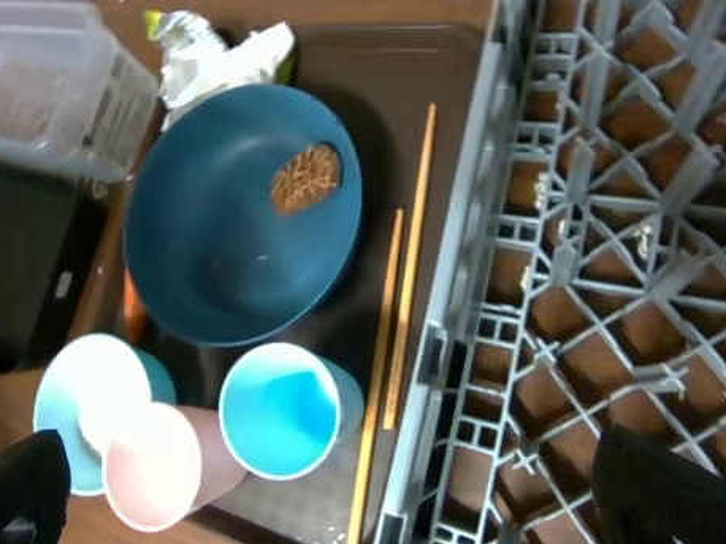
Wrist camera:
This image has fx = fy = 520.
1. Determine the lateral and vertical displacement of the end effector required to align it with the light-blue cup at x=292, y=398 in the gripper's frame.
left: 2.8 centimetres / down: 14.7 centimetres
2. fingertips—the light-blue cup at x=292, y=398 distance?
about 26.1 centimetres
